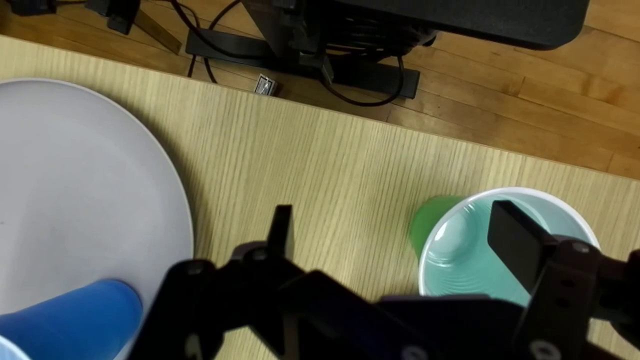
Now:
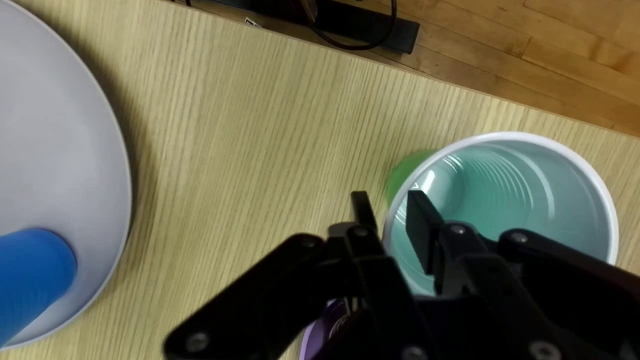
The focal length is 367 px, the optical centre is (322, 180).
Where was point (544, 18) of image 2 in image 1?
[535, 60]
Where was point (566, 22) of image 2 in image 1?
[556, 62]
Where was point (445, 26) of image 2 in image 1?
[444, 71]
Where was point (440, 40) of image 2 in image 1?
[440, 84]
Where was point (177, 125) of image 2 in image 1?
[229, 184]
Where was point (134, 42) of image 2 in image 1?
[194, 119]
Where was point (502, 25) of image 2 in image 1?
[496, 68]
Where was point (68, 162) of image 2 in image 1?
[137, 220]
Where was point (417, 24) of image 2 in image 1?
[417, 71]
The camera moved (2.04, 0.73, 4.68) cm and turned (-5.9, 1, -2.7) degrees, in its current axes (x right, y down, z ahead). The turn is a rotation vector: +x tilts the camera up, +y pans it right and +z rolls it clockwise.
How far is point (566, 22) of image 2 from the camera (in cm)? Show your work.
Same point in image 1: (556, 62)
Lens distortion: small
Corrected for the turn = (556, 62) rotated by (5.9, -1, 2.7) degrees = (562, 32)
Parallax in y = 32 - 22 = 10 px
Pixels from centre = 32 - 180 = -148 px
Depth = (focal length * move down - pixels from centre * move ahead) / parallax = (367 * 0.73 - (-148) * 4.68) / 10 = (267.91 - (-692.64)) / 10 = 960.55 / 10 = 96.1 cm
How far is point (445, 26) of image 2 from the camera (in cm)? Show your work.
Same point in image 1: (444, 71)
Lens distortion: small
Corrected for the turn = (444, 71) rotated by (5.9, -1, 2.7) degrees = (447, 35)
Parallax in y = 35 - 26 = 9 px, too small to triangulate
Depth by eye ~ 98.7 cm
